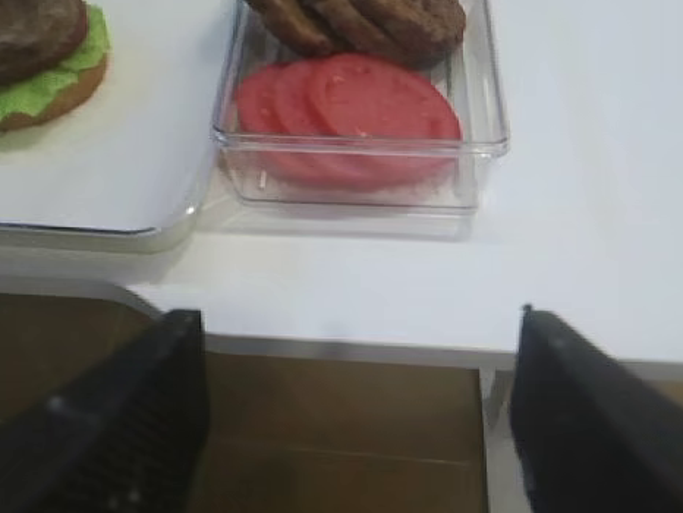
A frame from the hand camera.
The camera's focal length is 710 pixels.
Q1. Say whether the surface at 674,273 is located less than 0.17 meters from the camera that shot this.
(a) Yes
(b) No
A1. (b)

Q2. Say whether the surface at 205,384 is located less than 0.2 meters from the camera that shot this.
(a) No
(b) Yes
A2. (b)

Q3. Say whether the surface at 246,59 is located less than 0.5 meters from the camera that shot this.
(a) No
(b) Yes
A3. (b)

Q4. Say whether the surface at 339,137 is located less than 0.15 meters from the camera that shot this.
(a) Yes
(b) No
A4. (b)

Q5. Say whether the surface at 239,397 is located less than 1.7 meters from the camera that shot this.
(a) No
(b) Yes
A5. (b)

Q6. Say whether the surface at 326,122 is located less than 0.8 meters from the camera that shot this.
(a) Yes
(b) No
A6. (a)

Q7. what is distance of the surface at 94,496 to the camera
(a) 0.08 meters
(b) 0.05 meters
A7. (a)

